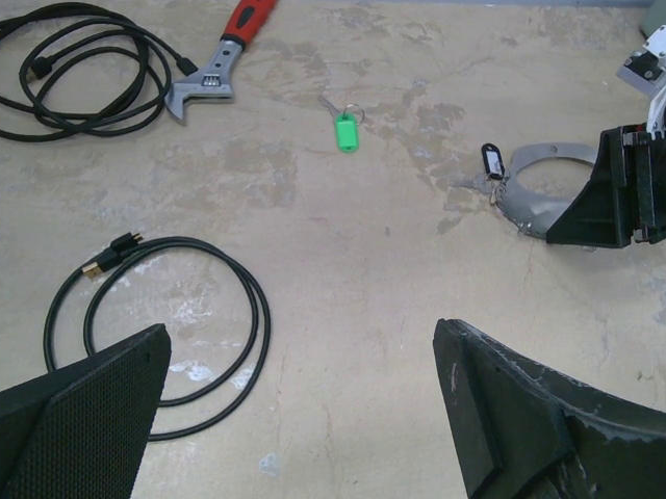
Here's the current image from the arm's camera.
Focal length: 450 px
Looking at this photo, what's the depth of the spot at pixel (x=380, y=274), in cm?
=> 42cm.
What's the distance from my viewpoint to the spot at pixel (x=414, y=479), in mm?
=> 356mm.
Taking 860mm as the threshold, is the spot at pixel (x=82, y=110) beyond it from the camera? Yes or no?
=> No.
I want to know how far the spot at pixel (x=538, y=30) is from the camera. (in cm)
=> 61cm.
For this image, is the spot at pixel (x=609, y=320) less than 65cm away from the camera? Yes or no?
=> Yes.
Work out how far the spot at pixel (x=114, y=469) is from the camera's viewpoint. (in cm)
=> 10cm.
